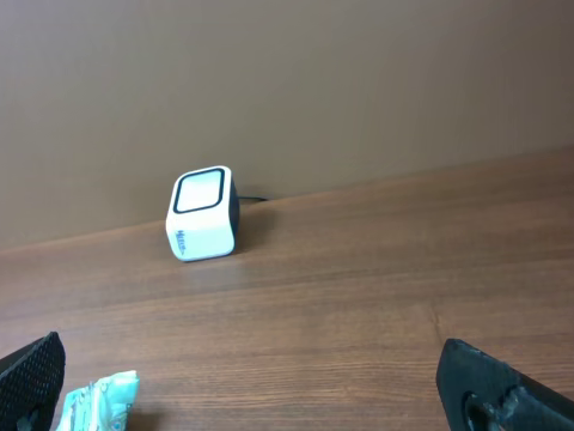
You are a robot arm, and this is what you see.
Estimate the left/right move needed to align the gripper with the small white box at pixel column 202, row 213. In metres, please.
0.066m left.
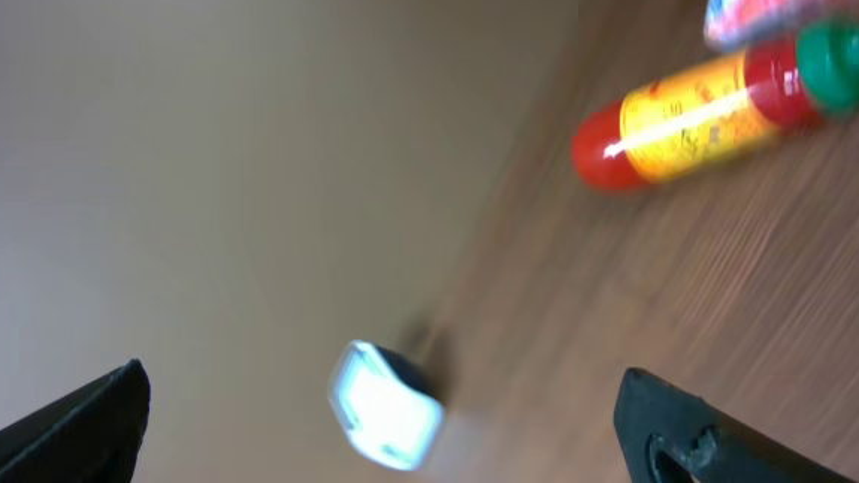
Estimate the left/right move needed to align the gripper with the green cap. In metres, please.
0.199m right.
